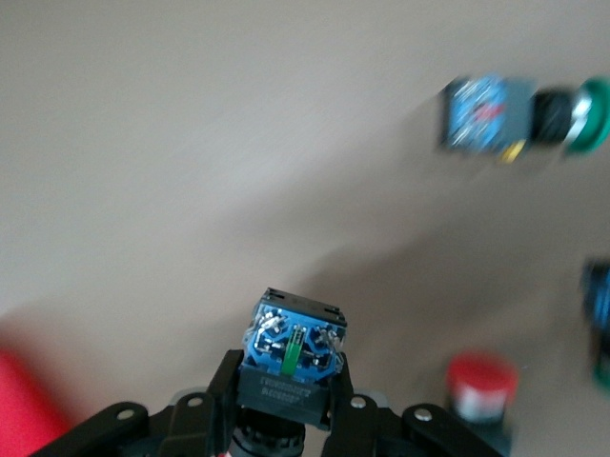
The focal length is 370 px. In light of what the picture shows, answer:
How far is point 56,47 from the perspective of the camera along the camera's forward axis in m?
0.218

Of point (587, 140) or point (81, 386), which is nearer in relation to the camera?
point (587, 140)

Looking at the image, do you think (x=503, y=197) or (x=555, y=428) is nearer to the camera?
(x=503, y=197)

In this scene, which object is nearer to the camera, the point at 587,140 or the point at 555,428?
the point at 587,140

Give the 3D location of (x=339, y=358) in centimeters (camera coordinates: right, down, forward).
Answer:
(1.2, 4.8, 14.1)

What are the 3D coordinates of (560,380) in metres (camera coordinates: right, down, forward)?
(0.166, 0.097, 0.240)

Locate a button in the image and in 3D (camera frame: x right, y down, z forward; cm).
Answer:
(294, 351), at (-0.5, 4.3, 13.4)

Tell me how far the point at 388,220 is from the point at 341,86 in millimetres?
85

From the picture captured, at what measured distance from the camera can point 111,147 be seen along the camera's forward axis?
226mm

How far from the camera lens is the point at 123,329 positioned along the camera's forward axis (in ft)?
0.802

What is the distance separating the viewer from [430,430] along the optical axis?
0.101 meters

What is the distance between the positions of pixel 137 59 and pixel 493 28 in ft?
0.683

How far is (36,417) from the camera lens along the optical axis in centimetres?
22.9

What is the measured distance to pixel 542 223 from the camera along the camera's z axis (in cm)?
22.6

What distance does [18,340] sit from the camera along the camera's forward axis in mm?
247

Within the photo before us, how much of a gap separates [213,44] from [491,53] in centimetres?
16.1

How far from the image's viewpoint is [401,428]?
10.9cm

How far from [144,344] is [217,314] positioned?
5.5 cm
